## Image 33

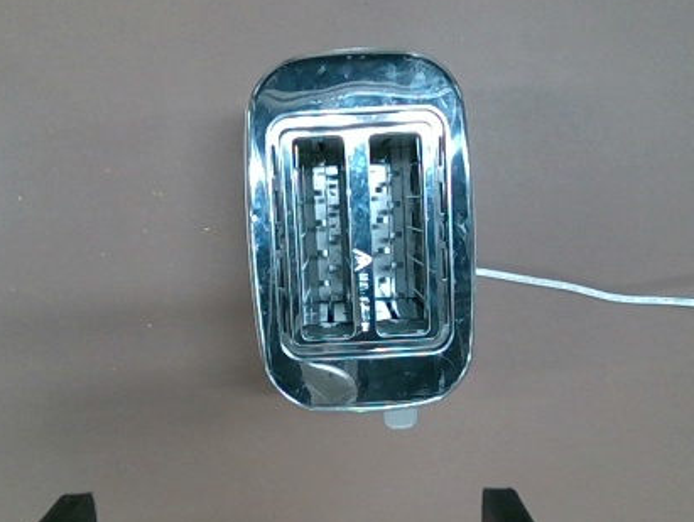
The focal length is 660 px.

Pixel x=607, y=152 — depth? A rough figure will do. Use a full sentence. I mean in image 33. By my estimate, pixel x=607, y=152 is 623 millimeters from the camera.
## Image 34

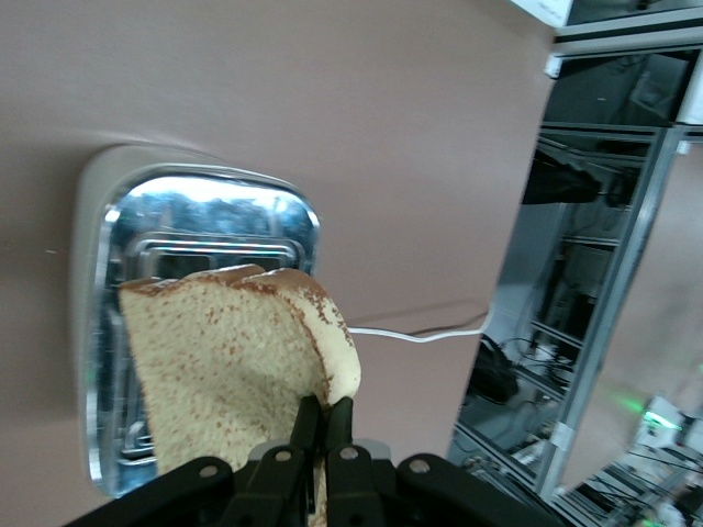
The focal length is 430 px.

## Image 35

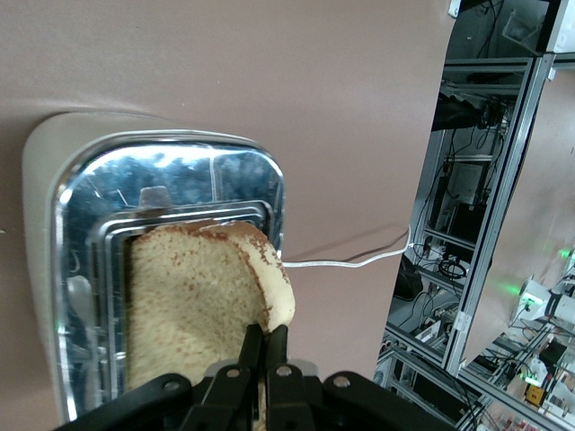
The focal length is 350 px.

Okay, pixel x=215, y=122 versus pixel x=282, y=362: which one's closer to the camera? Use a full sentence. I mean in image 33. Between pixel x=215, y=122 and pixel x=282, y=362, the one that comes first in depth is pixel x=282, y=362.
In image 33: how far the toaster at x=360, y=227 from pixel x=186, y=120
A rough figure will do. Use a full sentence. Between the toaster at x=360, y=227 and pixel x=186, y=120, the distance is 252 millimeters.
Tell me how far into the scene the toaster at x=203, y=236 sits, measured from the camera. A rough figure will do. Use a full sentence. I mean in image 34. The toaster at x=203, y=236 has a depth from the camera of 270 millimeters.
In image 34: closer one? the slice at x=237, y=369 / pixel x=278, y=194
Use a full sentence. Measured from the camera, the closer of the slice at x=237, y=369 and pixel x=278, y=194 is the slice at x=237, y=369.
